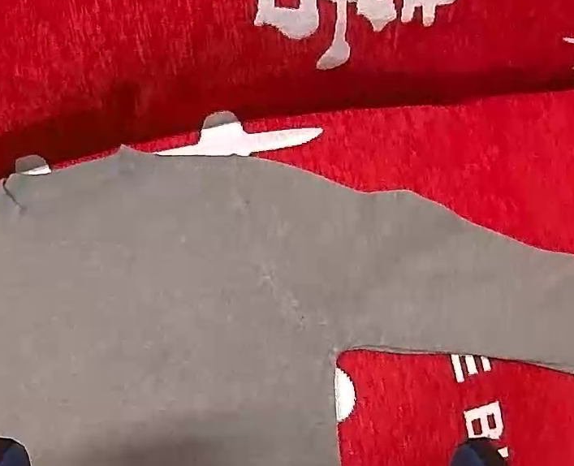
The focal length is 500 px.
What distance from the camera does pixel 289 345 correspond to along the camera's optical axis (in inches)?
14.95

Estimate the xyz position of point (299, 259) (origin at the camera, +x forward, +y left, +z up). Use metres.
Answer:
(0.412, -0.010, -0.022)

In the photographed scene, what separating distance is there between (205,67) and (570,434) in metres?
0.45

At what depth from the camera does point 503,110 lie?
0.52m

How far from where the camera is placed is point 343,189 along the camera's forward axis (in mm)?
445

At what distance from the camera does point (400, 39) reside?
1.369 ft

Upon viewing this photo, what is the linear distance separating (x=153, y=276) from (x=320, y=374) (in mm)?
159

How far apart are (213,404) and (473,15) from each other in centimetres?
41.2

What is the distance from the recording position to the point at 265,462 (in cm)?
34.1

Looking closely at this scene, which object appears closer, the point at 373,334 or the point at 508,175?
the point at 373,334

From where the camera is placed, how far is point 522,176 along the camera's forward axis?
482mm

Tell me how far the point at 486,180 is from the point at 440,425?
24.8 cm

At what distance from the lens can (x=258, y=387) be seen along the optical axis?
14.36 inches

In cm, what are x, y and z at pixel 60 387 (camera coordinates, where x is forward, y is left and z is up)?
(36.2, 18.4, -12.3)

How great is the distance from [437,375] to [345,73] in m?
0.27

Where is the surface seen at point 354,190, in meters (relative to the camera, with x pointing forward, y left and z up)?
(0.445, -0.060, 0.039)

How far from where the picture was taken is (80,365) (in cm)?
37.1

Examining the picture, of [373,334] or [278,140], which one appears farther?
[278,140]

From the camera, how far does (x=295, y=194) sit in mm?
441

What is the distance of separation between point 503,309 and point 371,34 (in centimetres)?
26.0
